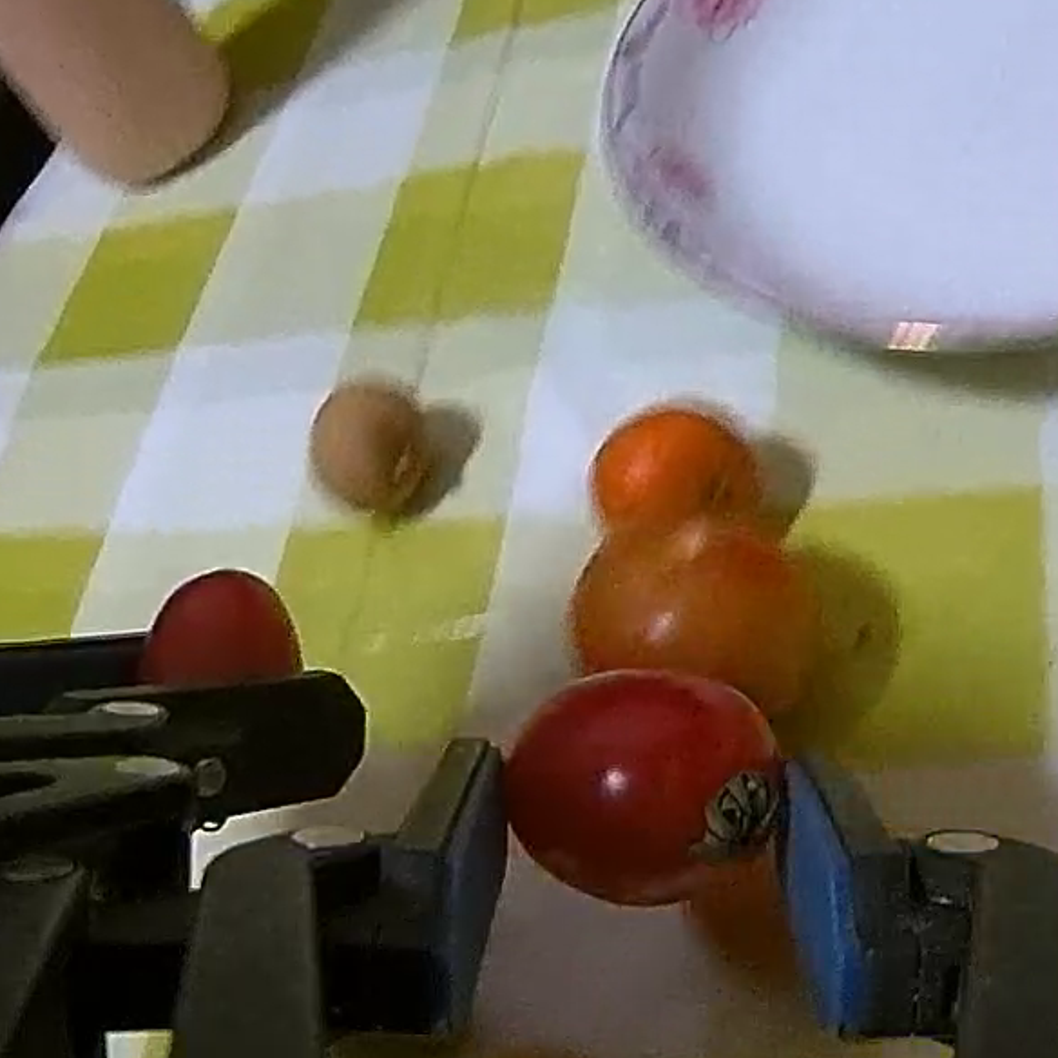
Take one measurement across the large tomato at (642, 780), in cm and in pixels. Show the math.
Physical span ≈ 2.5 cm
Opposite edges: (642, 673), (642, 904)
Span in pixels = 904 - 673 = 231 px
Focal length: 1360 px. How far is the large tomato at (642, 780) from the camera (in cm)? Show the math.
Depth = focal length × physical span / span in pixels = 1360 × 2.5 / 231 = 14.7 cm
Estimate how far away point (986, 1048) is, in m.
0.069
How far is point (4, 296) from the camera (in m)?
0.398
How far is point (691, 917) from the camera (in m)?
0.224
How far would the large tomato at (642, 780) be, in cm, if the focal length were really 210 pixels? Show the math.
Depth = focal length × physical span / span in pixels = 210 × 2.5 / 231 = 2.3 cm
